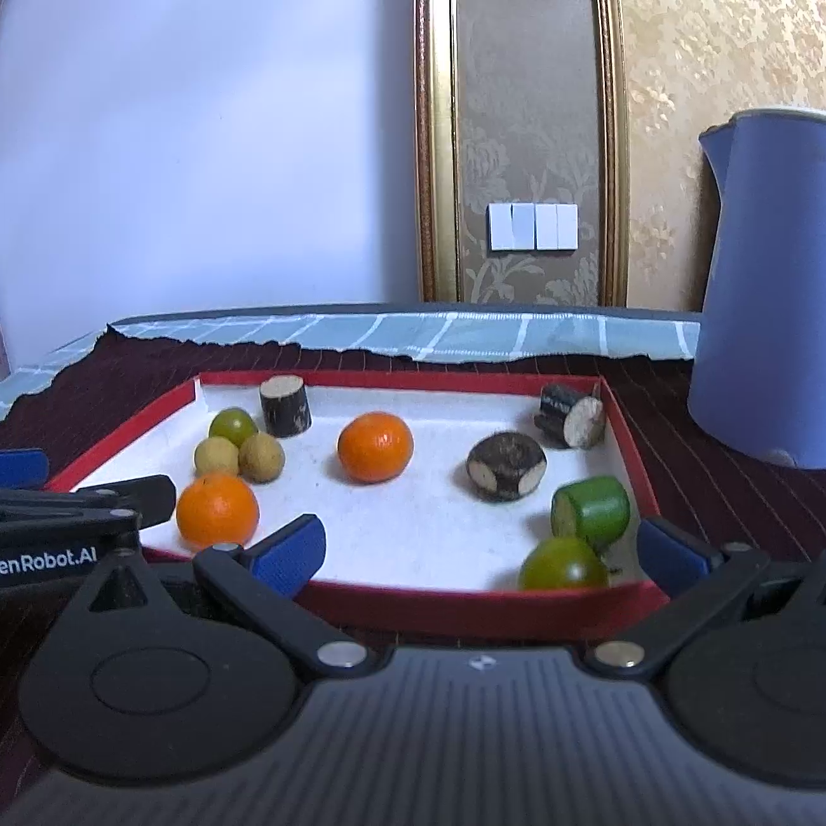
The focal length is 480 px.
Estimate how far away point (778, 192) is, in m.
0.22
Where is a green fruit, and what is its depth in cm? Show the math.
Pixel: (561, 560)
Edges: (522, 564), (600, 560)
Size in the image = √((600 − 522)² + (564 − 560)²) = 78 px
Real size ≈ 2.9 cm
Distance from the camera = focal length × real size ÷ size in the image = 480 × 2.9 ÷ 78 = 17.8 cm
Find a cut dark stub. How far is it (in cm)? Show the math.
Pixel: (572, 417)
Edges: (562, 443), (579, 391)
Size in the image = √((579 − 562)² + (443 − 391)²) = 55 px
Real size ≈ 3.3 cm
Distance from the camera = focal length × real size ÷ size in the image = 480 × 3.3 ÷ 55 = 28.8 cm
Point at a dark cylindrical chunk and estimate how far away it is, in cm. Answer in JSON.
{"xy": [282, 394], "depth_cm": 29.7}
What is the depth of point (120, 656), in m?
0.04
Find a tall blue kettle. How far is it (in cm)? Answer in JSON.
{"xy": [794, 359], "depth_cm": 24.5}
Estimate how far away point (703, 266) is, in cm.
98.2
